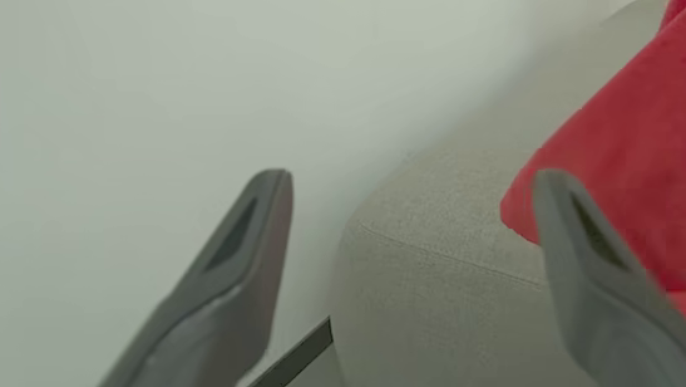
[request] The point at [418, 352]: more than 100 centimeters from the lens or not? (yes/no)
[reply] No.
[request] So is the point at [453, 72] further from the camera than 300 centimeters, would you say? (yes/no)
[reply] No.
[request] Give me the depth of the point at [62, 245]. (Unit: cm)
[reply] 70.2 centimeters.
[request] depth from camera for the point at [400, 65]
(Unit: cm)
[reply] 102.5 centimeters.
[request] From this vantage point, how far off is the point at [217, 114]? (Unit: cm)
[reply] 79.3 centimeters.
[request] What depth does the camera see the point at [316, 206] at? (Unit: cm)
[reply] 96.1 centimeters.
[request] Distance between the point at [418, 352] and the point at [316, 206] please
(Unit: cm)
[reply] 36.0 centimeters.
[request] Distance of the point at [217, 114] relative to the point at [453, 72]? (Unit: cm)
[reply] 52.9 centimeters.
